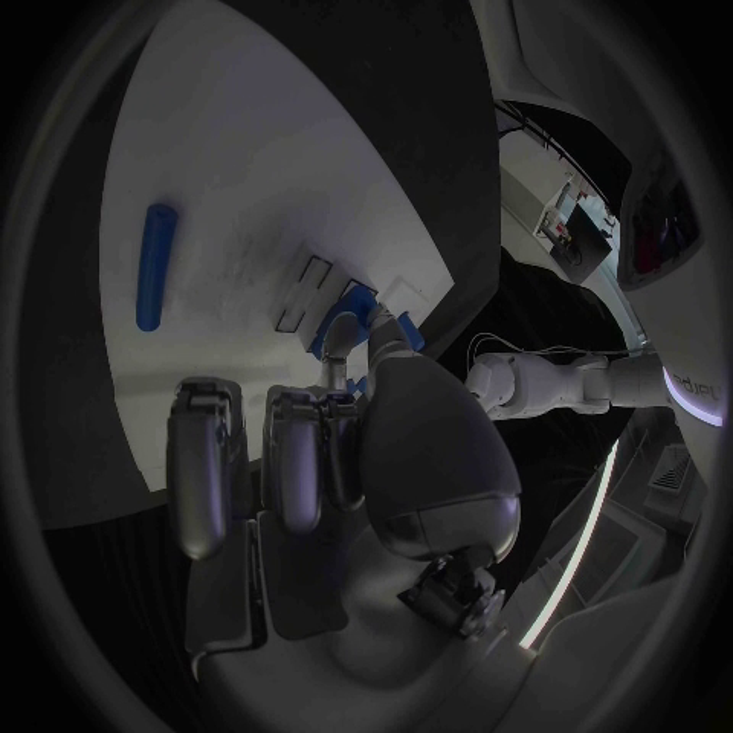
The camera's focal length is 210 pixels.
> Which sits in front relative to the camera, the spot at pixel (353, 370) or the spot at pixel (303, 327)?
The spot at pixel (303, 327).
> Give the depth of the spot at pixel (281, 287) relative to the camera.
0.135 m.
> what is distance of the spot at pixel (405, 193) to the camera
0.140 m.
> closer to camera: the spot at pixel (255, 162) or the spot at pixel (258, 351)?
The spot at pixel (255, 162).
